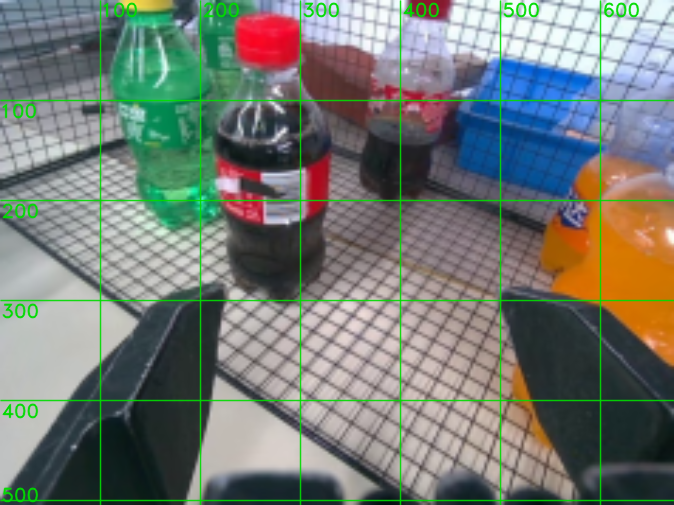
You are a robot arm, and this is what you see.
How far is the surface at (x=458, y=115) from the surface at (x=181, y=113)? Looks like 0.261 meters.
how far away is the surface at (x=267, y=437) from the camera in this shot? Close to 0.198 meters.
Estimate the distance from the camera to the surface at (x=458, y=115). About 0.404 meters.
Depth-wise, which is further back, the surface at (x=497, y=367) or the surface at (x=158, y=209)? The surface at (x=158, y=209) is further.
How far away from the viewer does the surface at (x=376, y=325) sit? Approximately 0.260 meters.
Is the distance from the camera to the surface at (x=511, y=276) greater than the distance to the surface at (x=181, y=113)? Yes.
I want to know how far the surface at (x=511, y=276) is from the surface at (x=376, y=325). Estimated: 0.115 meters.
